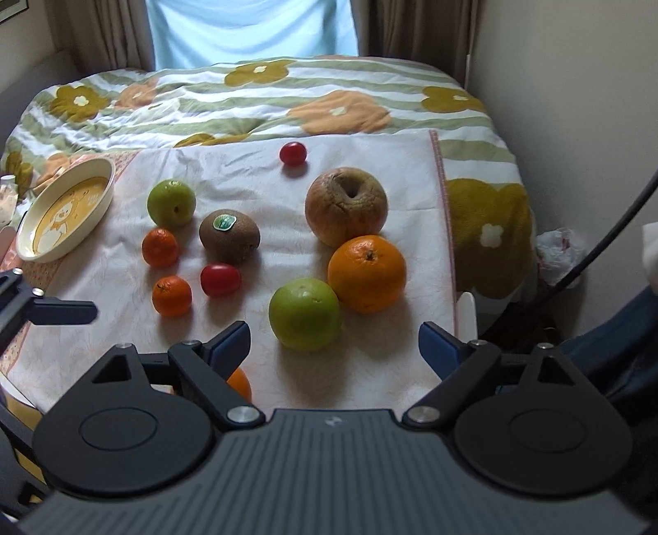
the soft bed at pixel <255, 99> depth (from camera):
87.3 cm
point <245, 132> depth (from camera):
79.1 cm
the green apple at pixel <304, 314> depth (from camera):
20.1 cm
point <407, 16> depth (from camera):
104.7 cm
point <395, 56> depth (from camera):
121.7 cm
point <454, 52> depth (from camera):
112.2 cm
